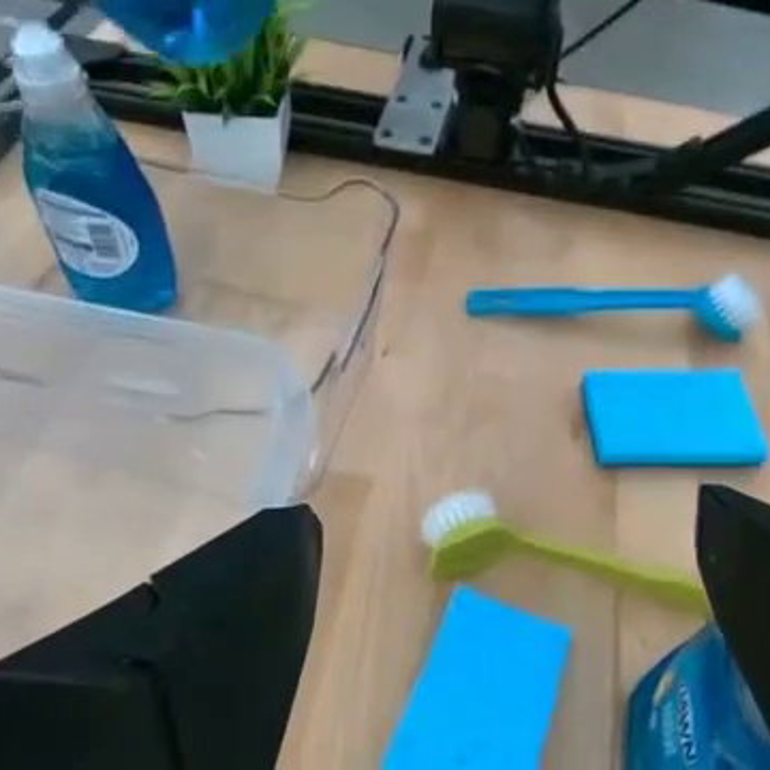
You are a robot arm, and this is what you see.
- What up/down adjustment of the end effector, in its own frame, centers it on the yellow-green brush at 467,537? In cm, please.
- down by 12.8 centimeters
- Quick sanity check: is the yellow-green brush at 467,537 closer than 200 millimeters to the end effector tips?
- no
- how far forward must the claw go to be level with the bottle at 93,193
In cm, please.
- 29.3 centimeters
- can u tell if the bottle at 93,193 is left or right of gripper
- left
